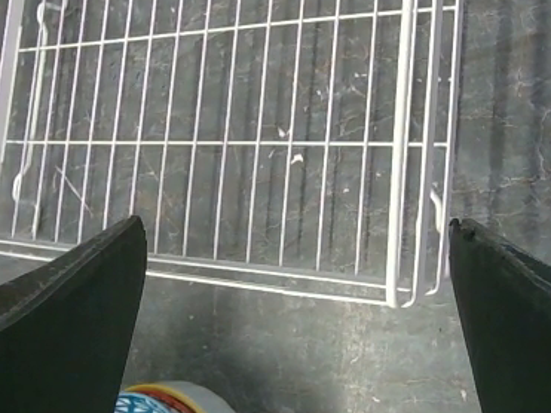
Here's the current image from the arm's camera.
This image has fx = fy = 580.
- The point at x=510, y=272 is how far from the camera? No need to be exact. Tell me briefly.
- The point at x=510, y=272 is at a depth of 11 centimetres.
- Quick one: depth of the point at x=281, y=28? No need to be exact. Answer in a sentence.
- In this image, the depth of the point at x=281, y=28 is roughly 45 centimetres.
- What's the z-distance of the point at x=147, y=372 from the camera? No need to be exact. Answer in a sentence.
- In this image, the depth of the point at x=147, y=372 is roughly 49 centimetres.
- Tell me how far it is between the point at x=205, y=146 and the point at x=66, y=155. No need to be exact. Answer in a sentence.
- A straight line from the point at x=205, y=146 to the point at x=66, y=155 would be 16 centimetres long.
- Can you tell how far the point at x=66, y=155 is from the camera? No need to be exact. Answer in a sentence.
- The z-distance from the camera to the point at x=66, y=155 is 55 centimetres.
